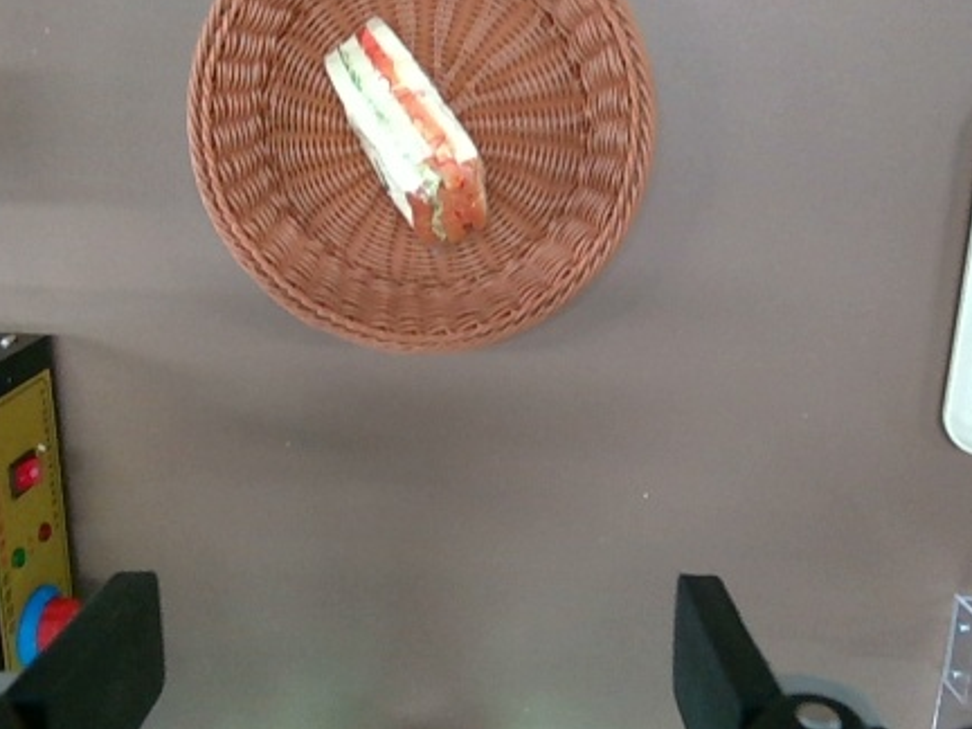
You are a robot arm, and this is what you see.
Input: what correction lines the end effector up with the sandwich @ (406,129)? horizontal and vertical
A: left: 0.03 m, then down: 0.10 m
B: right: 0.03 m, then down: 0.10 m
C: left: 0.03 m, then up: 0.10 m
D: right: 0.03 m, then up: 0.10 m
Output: C
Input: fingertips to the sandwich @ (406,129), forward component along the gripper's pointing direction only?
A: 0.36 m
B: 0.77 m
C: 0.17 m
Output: A
